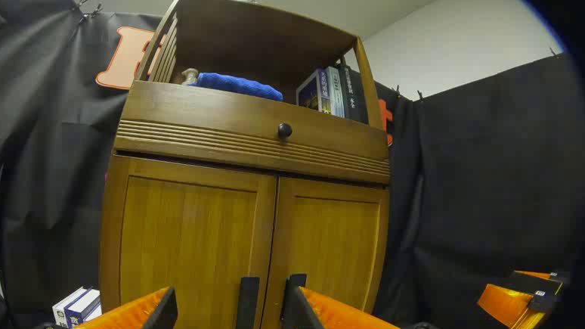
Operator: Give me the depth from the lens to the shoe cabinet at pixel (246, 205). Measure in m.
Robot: Looks like 0.368 m.
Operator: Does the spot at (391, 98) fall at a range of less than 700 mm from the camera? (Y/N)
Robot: N
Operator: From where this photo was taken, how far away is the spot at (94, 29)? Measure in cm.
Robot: The depth is 55.9 cm.
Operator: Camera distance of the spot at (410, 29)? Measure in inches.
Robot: 74.1 in from the camera.
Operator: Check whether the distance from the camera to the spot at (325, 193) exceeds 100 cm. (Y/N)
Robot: N
